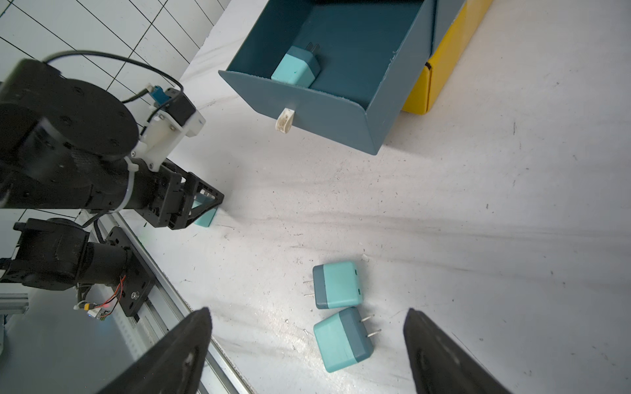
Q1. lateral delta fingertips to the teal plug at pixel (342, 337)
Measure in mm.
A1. right 32 millimetres

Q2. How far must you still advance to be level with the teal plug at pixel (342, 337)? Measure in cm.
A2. 6.9 centimetres

